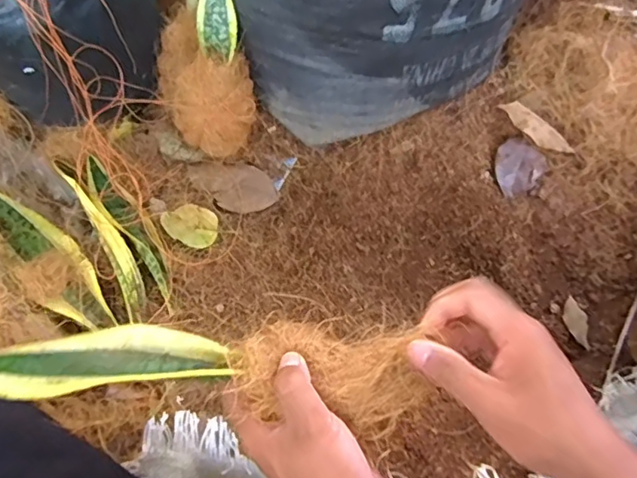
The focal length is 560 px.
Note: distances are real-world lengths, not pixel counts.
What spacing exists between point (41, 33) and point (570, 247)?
1.916ft

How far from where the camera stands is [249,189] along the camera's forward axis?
64.3 cm

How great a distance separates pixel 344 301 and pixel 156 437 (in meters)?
0.239

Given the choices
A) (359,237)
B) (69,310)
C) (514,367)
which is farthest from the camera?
(359,237)

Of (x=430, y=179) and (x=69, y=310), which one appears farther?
(x=430, y=179)

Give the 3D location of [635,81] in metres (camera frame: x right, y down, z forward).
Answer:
(0.351, -0.177, 0.658)

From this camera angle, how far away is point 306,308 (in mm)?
599

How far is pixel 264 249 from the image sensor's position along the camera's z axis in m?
0.619

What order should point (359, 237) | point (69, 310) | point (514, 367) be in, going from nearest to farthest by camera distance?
point (514, 367) → point (69, 310) → point (359, 237)

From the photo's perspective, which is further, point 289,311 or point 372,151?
point 372,151

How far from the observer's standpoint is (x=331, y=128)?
650mm

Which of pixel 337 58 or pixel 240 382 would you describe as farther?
pixel 337 58

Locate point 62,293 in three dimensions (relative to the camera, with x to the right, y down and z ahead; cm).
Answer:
(-26.3, 5.6, 54.7)

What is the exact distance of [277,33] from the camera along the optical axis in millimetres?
569

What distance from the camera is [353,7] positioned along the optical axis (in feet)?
1.700

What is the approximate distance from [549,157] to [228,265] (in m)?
0.381

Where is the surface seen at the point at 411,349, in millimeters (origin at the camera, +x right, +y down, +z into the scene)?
(60, 73, 376)

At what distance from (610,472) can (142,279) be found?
1.407 feet

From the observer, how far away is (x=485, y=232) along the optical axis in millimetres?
627

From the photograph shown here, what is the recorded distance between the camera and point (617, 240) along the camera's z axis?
643 mm

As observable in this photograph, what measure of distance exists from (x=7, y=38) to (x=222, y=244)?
0.294 metres

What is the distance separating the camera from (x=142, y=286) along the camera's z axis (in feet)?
1.858

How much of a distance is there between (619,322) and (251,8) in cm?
50.5
